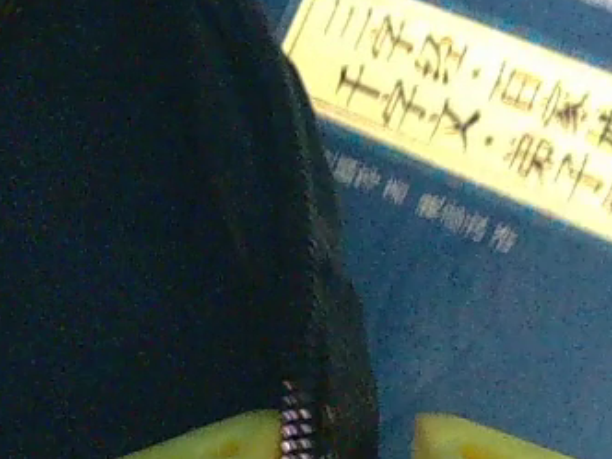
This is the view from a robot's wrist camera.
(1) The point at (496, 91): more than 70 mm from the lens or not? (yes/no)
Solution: Yes.
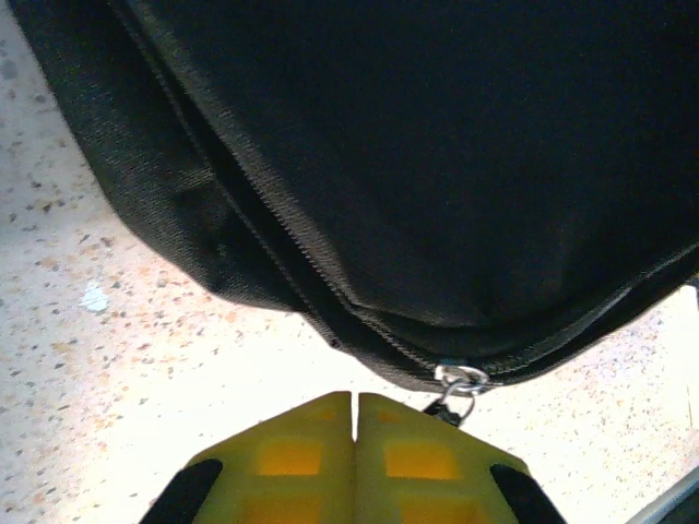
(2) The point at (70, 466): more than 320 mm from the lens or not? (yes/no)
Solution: No.
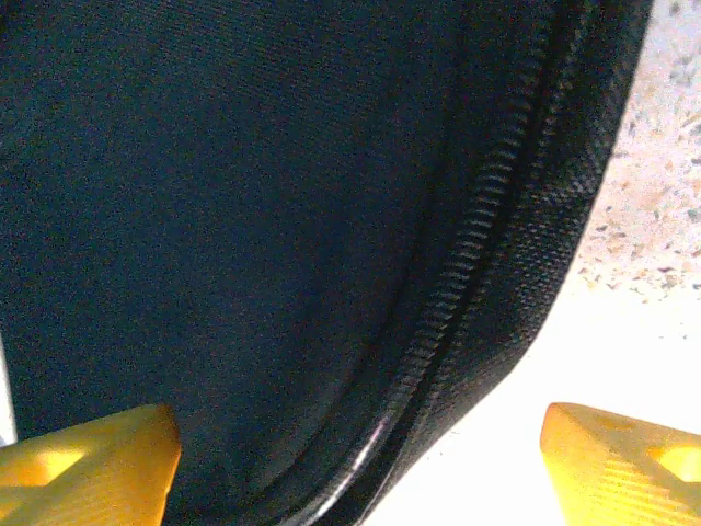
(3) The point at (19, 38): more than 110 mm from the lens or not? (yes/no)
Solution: Yes.
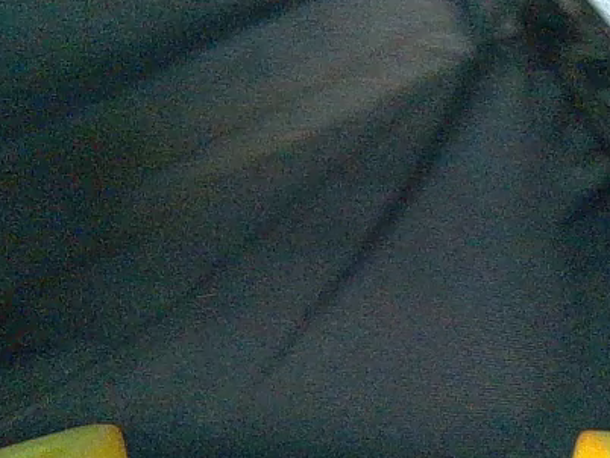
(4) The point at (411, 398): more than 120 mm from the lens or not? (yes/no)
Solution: Yes.
